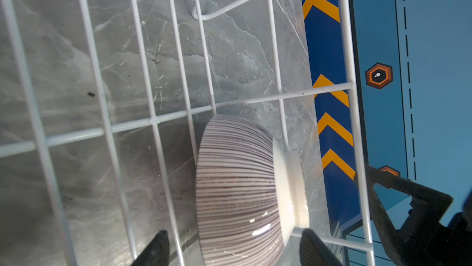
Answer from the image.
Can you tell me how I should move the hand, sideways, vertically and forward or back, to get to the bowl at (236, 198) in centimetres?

right 0.1 / up 0.5 / forward 2.0

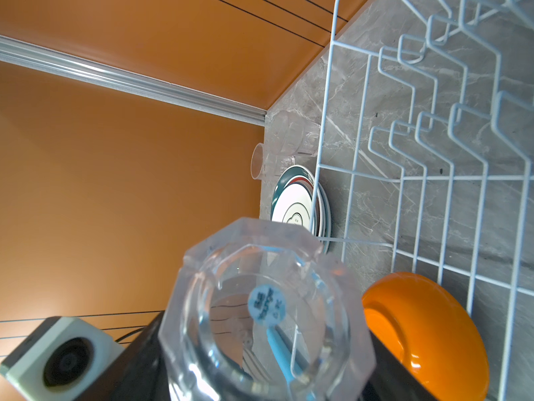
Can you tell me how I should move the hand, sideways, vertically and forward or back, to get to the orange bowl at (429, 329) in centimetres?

right 14.7 / down 9.3 / forward 5.7

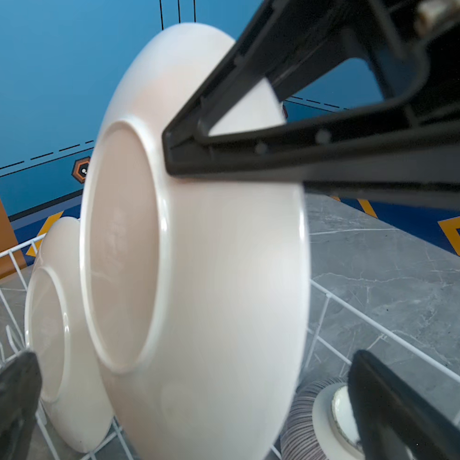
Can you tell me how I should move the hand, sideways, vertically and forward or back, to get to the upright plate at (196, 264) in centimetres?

right 0.1 / up 2.8 / forward 1.2

